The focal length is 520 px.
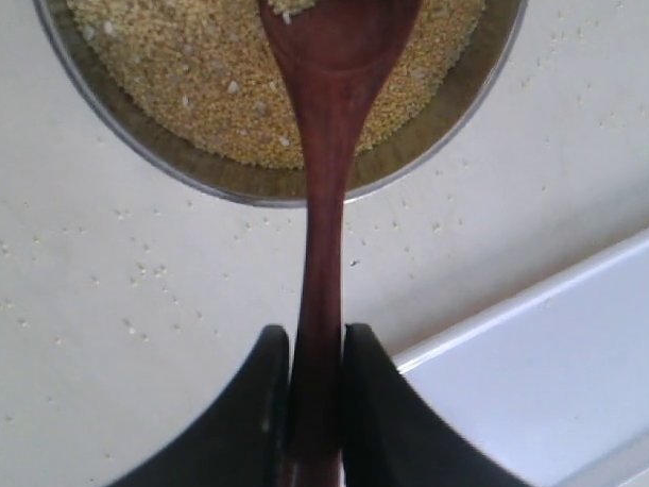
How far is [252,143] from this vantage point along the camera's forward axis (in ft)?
0.564

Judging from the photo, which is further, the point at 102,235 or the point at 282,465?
the point at 102,235

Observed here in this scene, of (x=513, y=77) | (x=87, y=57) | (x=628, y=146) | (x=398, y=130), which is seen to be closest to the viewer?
(x=87, y=57)

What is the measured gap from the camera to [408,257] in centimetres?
26.3

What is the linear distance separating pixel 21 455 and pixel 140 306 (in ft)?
0.283

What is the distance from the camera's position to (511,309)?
29.0cm

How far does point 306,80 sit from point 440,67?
0.277 ft

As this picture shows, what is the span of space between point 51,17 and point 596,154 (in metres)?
0.258

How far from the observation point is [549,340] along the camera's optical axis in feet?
1.039

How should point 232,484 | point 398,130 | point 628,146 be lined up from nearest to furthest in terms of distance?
1. point 232,484
2. point 398,130
3. point 628,146

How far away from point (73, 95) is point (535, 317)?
10.27 inches

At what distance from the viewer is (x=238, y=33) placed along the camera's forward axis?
0.162 m

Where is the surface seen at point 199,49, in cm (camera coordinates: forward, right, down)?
(15.6, -3.8, -5.8)

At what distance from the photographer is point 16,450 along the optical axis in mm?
233

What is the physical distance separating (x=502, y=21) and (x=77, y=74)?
4.93 inches

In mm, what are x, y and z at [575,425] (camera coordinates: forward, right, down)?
(355, 165, 120)

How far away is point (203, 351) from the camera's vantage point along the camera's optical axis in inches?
9.64

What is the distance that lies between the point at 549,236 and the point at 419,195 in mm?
87

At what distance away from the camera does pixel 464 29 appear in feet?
0.563

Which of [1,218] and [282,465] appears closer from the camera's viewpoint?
[282,465]

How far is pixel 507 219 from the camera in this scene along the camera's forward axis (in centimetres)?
27.4

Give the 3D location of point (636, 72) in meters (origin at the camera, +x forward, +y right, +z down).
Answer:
(0.265, 0.157, -0.086)
